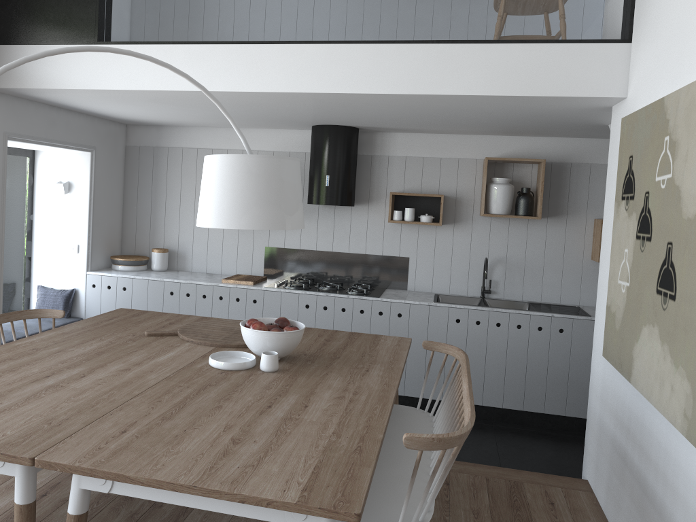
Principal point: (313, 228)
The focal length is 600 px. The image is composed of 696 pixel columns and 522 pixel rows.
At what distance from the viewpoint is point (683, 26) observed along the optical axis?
244 cm

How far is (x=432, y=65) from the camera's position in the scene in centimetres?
340

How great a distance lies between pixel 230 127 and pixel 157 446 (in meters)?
4.19

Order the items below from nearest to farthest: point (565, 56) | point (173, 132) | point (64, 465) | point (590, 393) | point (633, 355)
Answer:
point (64, 465), point (633, 355), point (565, 56), point (590, 393), point (173, 132)

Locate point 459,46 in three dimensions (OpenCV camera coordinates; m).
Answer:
(0.81, -1.02, 3.37)

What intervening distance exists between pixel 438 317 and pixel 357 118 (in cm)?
168

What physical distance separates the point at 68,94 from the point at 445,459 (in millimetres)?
3418

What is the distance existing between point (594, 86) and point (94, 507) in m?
3.31

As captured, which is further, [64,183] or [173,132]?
[173,132]

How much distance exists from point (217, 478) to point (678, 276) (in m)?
1.73

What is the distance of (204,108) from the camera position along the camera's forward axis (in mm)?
4480

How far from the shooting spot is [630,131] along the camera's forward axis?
2.87m

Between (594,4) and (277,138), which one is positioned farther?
(277,138)

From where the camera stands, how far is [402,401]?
4.85m

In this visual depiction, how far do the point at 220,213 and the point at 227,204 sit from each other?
47mm

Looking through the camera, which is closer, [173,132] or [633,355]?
[633,355]

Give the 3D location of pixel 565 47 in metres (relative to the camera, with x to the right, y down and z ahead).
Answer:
(1.36, -0.98, 3.24)

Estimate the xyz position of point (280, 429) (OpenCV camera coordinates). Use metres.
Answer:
(-0.11, 0.67, 2.00)

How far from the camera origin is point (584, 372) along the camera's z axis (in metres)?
4.53

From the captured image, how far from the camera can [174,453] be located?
5.84ft

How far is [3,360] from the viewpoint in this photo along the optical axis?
2.61m

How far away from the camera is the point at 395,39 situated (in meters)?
3.52

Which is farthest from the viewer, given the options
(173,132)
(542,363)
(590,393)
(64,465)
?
(173,132)
